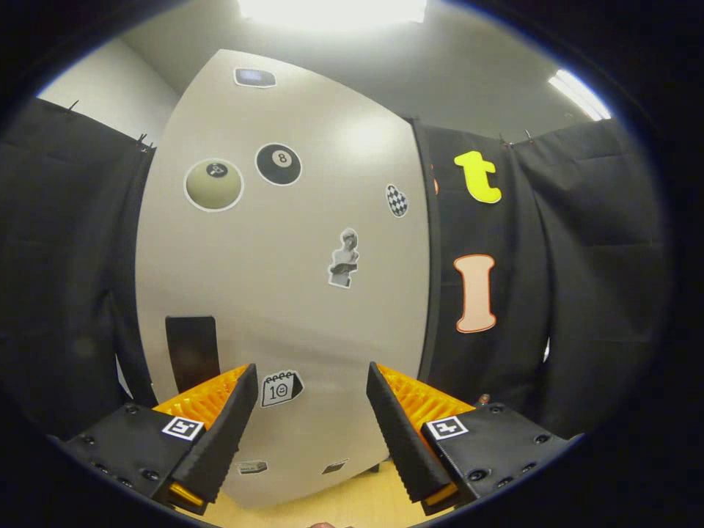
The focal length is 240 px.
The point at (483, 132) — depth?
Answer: Approx. 78.0 centimetres.
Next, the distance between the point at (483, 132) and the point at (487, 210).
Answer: Approx. 45.2 centimetres.
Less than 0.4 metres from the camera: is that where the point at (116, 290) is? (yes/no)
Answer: No.
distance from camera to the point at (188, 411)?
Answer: Approx. 6.9 centimetres.
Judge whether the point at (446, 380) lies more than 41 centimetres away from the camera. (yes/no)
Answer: Yes.
